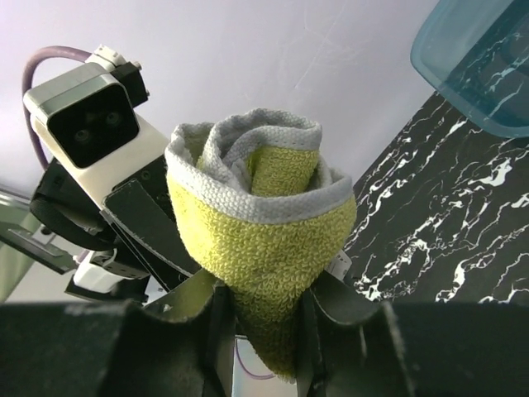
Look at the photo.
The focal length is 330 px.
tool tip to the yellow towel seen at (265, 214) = 7.0cm
